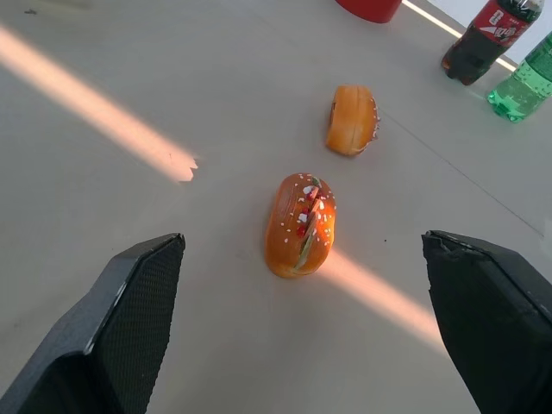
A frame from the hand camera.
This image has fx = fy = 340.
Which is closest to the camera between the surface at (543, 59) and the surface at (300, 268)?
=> the surface at (300, 268)
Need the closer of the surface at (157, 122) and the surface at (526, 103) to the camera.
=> the surface at (157, 122)
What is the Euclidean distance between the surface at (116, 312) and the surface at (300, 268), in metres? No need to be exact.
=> 0.16 metres
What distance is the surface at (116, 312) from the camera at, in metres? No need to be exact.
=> 0.06 metres
